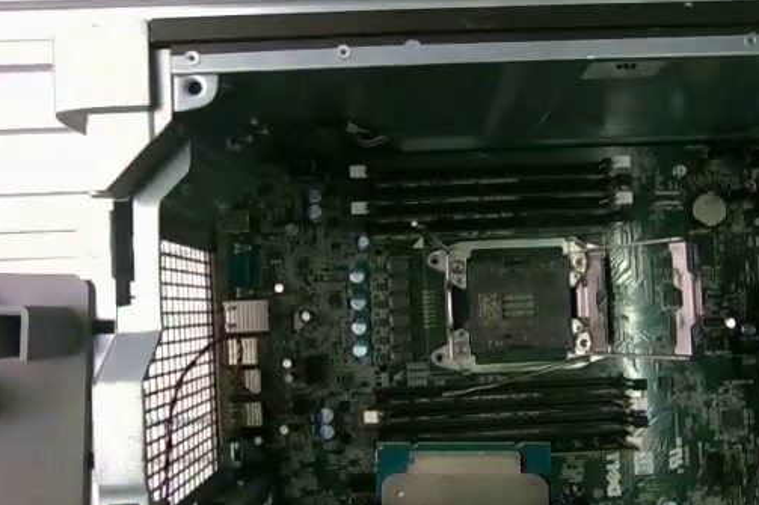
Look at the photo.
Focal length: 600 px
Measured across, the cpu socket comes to 90 mm.
